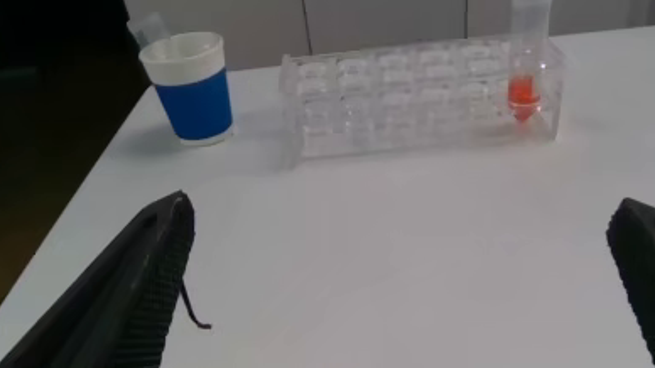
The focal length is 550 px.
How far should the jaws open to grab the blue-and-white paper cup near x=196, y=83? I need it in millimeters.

62 mm

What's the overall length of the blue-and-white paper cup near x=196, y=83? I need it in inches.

4.3 in

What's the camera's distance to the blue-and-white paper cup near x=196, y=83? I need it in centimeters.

49.8 cm

